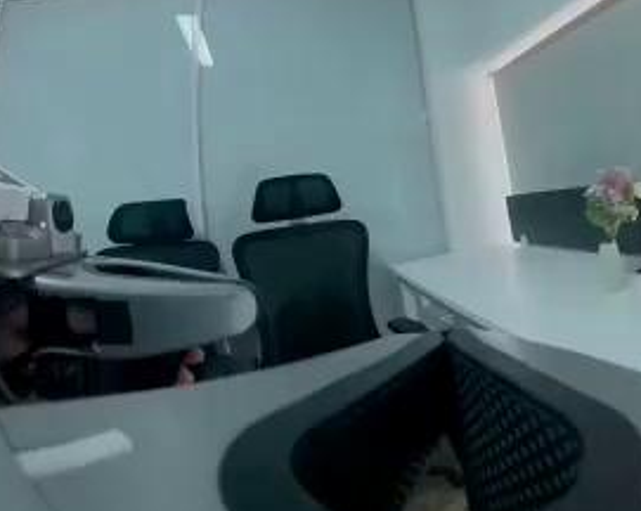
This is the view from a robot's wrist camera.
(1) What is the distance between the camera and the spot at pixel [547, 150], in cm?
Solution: From the lens, the spot at pixel [547, 150] is about 132.8 cm away.
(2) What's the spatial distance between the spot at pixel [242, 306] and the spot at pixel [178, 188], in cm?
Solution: The spot at pixel [242, 306] and the spot at pixel [178, 188] sit about 165.3 cm from each other.
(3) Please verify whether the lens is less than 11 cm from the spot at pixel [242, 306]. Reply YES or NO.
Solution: NO
